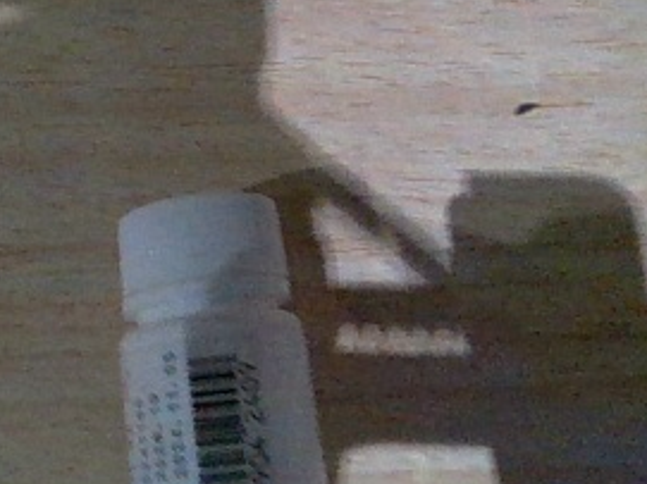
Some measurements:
**Question:** Estimate the extra distance from the camera to the spot at pixel (392,5) compared with the medicine bottle at (218,396). Measure in cm.
**Answer:** 5.0

**Question:** how far is it the medicine bottle at (218,396) to the spot at pixel (392,5)
Measure in cm.
**Answer:** 8.8

**Question:** What's the depth of the spot at pixel (292,177) in this frame, in cm?
**Answer:** 17.6

